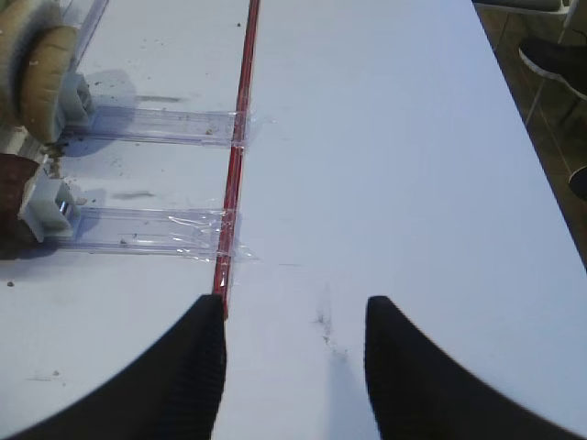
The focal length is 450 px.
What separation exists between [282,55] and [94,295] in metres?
0.28

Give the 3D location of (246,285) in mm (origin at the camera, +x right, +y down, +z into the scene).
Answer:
(-33, 53, 298)

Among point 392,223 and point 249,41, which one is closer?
point 392,223

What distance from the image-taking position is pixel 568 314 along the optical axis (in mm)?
310

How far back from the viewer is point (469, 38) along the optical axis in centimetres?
49.4

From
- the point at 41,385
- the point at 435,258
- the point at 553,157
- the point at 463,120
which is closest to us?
the point at 41,385

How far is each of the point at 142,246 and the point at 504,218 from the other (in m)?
0.27

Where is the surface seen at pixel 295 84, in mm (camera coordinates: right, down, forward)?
(0, -114, 421)

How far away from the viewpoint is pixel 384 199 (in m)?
0.35

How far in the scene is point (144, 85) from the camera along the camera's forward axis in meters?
0.40

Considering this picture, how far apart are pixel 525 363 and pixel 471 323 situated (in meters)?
0.04

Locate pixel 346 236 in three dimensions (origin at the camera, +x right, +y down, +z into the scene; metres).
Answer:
(0.037, 0.022, 0.328)

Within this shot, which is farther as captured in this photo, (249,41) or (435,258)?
(249,41)

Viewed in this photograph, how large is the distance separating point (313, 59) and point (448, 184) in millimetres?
187

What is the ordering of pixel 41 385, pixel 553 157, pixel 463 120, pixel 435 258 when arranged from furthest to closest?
pixel 553 157 → pixel 463 120 → pixel 435 258 → pixel 41 385

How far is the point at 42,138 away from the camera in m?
0.32

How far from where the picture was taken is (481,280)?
319mm

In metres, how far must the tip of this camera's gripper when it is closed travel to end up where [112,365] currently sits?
0.19

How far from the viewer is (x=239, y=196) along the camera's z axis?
1.117 feet

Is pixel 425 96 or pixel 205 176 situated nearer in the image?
pixel 205 176

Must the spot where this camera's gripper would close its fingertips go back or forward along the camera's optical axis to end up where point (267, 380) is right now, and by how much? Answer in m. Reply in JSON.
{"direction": "back", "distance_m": 0.045}

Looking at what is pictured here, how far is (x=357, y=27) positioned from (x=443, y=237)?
26.8 centimetres

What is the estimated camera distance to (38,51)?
30.0 centimetres

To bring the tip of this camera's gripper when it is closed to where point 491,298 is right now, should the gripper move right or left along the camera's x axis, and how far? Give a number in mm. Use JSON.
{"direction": "right", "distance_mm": 135}

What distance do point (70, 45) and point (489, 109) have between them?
35.7 centimetres

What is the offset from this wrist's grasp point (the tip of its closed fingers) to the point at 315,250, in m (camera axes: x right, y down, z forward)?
(0.014, 0.007, 0.196)

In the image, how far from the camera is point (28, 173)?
278 mm
